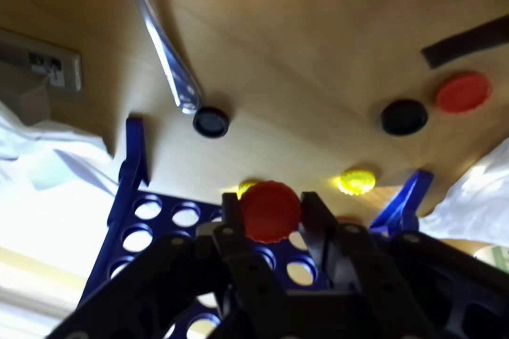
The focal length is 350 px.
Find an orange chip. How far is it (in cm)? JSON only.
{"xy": [271, 212], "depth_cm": 16.9}
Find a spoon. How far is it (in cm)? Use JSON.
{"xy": [177, 71], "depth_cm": 26.5}
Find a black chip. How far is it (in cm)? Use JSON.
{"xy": [211, 122], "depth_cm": 29.7}
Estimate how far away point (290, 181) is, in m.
0.351
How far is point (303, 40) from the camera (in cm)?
23.3
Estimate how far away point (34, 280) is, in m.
0.654
